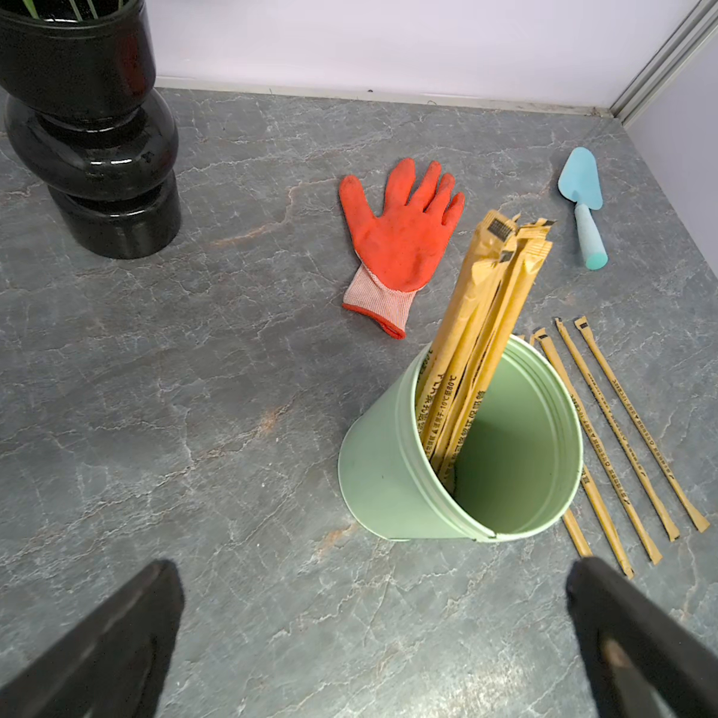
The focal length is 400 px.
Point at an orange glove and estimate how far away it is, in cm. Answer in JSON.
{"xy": [399, 230], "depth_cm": 43.8}
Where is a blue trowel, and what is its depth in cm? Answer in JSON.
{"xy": [583, 198], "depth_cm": 56.1}
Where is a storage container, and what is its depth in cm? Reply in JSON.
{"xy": [385, 472], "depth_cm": 23.0}
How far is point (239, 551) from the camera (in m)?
0.291
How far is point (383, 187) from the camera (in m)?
0.472
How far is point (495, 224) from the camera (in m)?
0.188
